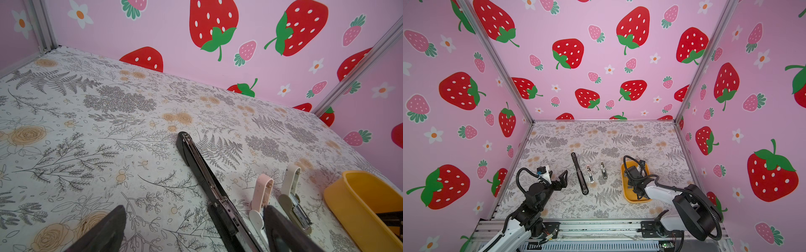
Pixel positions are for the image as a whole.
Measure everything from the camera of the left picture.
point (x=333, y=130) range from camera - 28.4 inches.
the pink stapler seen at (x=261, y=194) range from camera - 8.4 inches.
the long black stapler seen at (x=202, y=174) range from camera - 9.3 inches.
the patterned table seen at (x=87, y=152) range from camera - 9.0 inches.
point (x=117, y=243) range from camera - 3.2 inches.
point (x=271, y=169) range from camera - 13.4 inches.
